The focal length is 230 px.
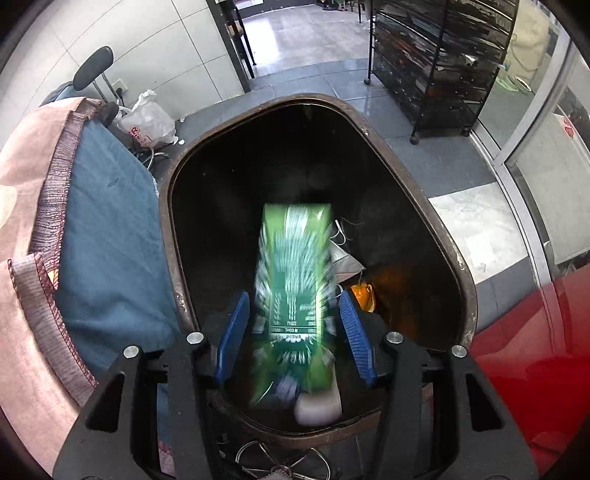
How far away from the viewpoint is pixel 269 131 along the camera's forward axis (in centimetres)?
23.6

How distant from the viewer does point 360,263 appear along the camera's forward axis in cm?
38.1

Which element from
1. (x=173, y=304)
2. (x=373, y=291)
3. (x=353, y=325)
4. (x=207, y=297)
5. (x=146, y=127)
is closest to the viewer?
(x=353, y=325)

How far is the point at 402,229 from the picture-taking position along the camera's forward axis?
188 millimetres

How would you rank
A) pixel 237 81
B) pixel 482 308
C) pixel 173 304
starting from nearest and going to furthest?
pixel 173 304 < pixel 482 308 < pixel 237 81

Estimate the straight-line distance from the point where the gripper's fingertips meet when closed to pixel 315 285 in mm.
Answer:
16

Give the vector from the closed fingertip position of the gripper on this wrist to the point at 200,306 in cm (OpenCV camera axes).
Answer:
(-8.2, 2.0, 4.4)

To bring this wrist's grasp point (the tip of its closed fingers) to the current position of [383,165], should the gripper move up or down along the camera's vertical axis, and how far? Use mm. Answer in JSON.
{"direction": "up", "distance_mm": 96}

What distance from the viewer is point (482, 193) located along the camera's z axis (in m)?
0.658

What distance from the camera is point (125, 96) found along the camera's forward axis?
789mm

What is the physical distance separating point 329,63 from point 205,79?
2.447 feet

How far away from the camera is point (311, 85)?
100.0 cm

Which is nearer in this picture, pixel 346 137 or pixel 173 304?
pixel 346 137

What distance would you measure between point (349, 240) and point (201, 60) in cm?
112.3

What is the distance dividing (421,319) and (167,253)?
0.824 ft

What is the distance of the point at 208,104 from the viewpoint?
1.068 m

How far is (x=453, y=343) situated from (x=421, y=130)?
0.897m

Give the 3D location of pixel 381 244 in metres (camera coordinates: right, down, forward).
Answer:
(0.102, 0.006, 0.257)

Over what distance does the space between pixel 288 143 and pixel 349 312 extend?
0.721ft

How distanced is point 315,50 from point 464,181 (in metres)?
1.573

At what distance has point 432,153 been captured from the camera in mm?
746

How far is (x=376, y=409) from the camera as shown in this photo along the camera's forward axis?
0.112 meters

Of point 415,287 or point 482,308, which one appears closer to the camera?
point 415,287

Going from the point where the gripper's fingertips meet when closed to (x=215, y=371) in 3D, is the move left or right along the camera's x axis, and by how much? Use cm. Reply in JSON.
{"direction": "left", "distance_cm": 2.8}

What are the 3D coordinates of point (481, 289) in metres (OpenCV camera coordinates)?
(0.618, 0.167, 0.558)

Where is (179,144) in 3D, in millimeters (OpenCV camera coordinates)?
(-612, -492, 998)

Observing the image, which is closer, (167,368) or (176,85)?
(167,368)
